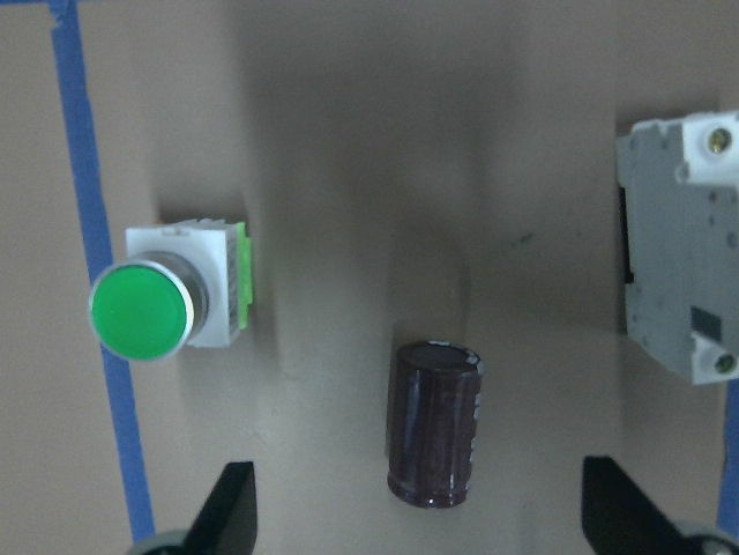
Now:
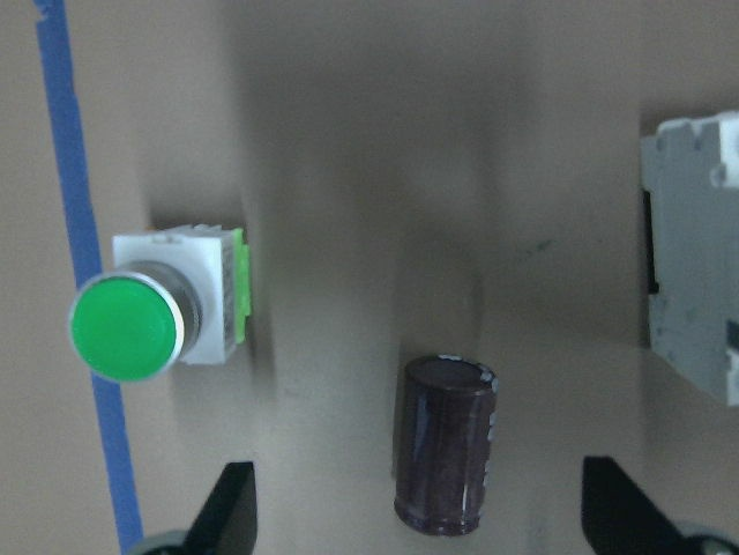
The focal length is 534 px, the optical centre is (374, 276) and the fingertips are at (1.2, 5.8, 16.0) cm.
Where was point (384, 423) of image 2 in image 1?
[377, 405]
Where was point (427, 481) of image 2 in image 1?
[418, 456]
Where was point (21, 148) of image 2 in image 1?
[37, 147]
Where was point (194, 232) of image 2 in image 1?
[200, 226]
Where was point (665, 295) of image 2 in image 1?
[639, 284]
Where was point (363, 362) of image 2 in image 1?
[358, 347]
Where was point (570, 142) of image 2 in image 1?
[552, 142]
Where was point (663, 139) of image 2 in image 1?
[635, 139]
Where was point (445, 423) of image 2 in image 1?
[433, 402]
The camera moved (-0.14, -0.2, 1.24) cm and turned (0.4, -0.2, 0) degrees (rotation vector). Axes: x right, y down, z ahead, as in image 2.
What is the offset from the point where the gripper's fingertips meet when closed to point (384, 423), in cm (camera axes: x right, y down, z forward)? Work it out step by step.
In image 1: (377, 405)
Lens distortion: small
Corrected for the turn = (377, 405) rotated by (-0.4, 0.2, 0) degrees = (379, 409)
Shift in y = 409 - 423 = -14 px
Pixels from centre = 409 - 276 = 133 px
Depth = (focal length * move down - pixels from centre * move ahead) / shift = (534 * (-0.2) - 133 * 1.24) / (-14) = (-106.8 - 164.92) / (-14) = -271.72 / (-14) = 19.4 cm
Right of the camera = (x - centre x) * depth / focal length = (384 - 374) * 19.4 / 534 = 0.4 cm
Down from the camera = (y - centre y) * depth / focal length = (423 - 276) * 19.4 / 534 = 5.3 cm
Offset = (right, down, depth) - fingertips = (0.4, 5.3, 19.4) - (1.2, 5.8, 16.0) = (-0.8, -0.5, 3.4) cm
Is that point where the fingertips would close? no
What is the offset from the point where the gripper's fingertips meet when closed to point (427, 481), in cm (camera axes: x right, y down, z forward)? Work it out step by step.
In image 1: (418, 456)
Lens distortion: small
Corrected for the turn = (418, 456) rotated by (-0.4, 0.2, 0) degrees = (420, 460)
Shift in y = 460 - 481 = -21 px
Pixels from centre = 460 - 276 = 184 px
Depth = (focal length * move down - pixels from centre * move ahead) / shift = (534 * (-0.2) - 184 * 1.24) / (-21) = (-106.8 - 228.16) / (-21) = -334.96 / (-21) = 16.0 cm
Right of the camera = (x - centre x) * depth / focal length = (427 - 374) * 16.0 / 534 = 1.6 cm
Down from the camera = (y - centre y) * depth / focal length = (481 - 276) * 16.0 / 534 = 6.1 cm
Offset = (right, down, depth) - fingertips = (1.6, 6.1, 16.0) - (1.2, 5.8, 16.0) = (0.4, 0.3, 0.0) cm
Is that point where the fingertips would close? yes
